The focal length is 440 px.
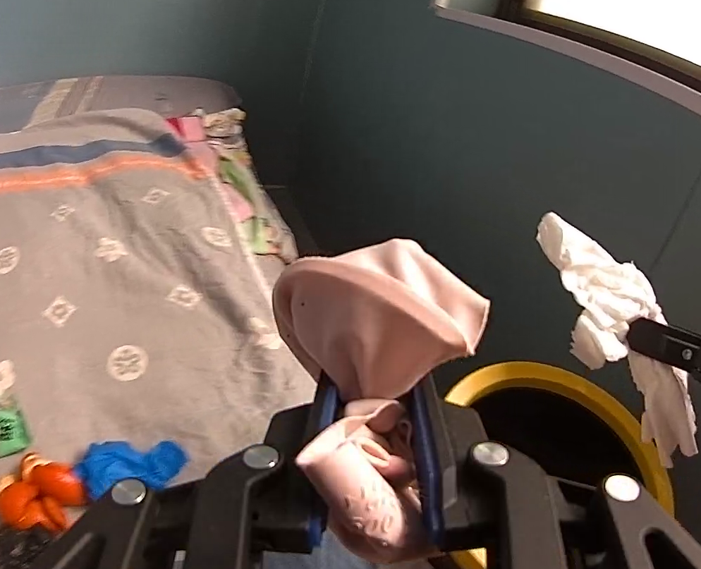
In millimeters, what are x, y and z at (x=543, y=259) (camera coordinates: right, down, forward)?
(296, -36, 620)

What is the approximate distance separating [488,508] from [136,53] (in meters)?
1.728

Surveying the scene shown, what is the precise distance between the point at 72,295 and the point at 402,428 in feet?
1.640

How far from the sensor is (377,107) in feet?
3.561

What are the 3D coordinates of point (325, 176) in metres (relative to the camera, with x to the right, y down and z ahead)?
(-0.088, -0.369, 1.455)

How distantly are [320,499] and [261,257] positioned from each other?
1.825ft

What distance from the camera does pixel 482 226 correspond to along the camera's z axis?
0.750 m

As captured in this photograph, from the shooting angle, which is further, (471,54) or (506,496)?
(471,54)

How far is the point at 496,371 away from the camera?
1.370 feet

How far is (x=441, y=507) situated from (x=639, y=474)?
0.438 metres

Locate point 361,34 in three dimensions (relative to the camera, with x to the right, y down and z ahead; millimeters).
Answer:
(26, -746, 1142)

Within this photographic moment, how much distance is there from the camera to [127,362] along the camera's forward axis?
0.412m

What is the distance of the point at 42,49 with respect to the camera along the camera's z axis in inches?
44.23

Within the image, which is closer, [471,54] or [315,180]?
[471,54]

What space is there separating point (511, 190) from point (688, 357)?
1.831 ft

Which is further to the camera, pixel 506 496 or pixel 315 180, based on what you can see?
pixel 315 180

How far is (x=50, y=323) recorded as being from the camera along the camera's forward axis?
0.418 m

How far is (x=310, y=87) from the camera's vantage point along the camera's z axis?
1.570 meters

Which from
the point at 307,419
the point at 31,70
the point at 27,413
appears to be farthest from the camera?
the point at 31,70

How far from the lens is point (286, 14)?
1.407m

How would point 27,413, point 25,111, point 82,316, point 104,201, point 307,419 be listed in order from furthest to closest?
point 25,111
point 104,201
point 82,316
point 27,413
point 307,419

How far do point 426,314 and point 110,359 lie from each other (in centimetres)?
41.9

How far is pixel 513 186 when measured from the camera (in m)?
0.666
